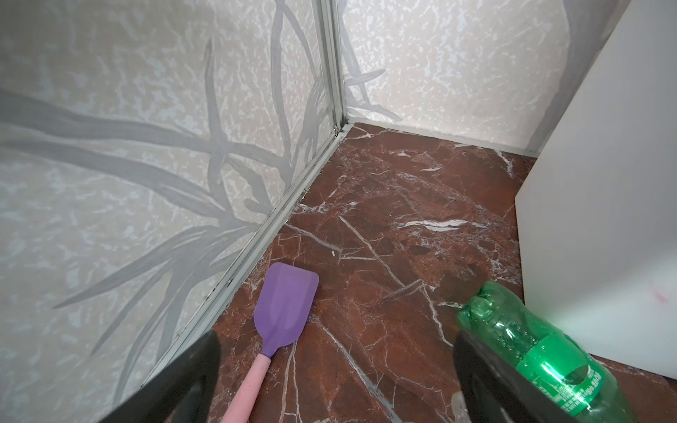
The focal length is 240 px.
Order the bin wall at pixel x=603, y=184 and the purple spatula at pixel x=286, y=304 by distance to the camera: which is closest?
the bin wall
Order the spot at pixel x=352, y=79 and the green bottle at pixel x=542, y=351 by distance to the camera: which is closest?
the green bottle at pixel x=542, y=351
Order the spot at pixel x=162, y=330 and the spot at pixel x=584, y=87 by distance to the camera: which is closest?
the spot at pixel x=584, y=87
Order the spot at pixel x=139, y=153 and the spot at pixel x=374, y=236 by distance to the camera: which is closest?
the spot at pixel x=139, y=153
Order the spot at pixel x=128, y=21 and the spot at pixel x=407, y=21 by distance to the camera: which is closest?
the spot at pixel x=128, y=21
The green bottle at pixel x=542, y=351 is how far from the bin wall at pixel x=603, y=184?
13.8 cm
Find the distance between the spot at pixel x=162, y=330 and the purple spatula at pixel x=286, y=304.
19.2 cm
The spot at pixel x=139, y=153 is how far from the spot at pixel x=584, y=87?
45.9 cm
